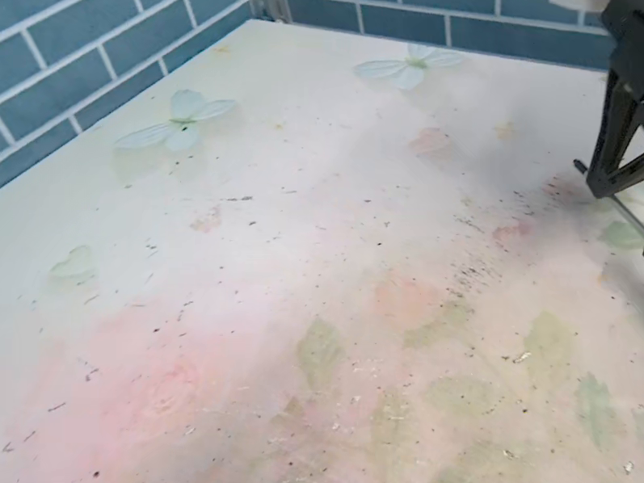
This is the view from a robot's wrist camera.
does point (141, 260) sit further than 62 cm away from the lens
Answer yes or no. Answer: no
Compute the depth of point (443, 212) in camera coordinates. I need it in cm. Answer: 39.7 cm
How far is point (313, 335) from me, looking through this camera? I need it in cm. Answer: 34.2 cm
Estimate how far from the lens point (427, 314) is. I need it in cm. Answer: 33.3 cm
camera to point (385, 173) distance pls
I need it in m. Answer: 0.445 m
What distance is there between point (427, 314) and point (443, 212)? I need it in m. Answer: 0.093 m
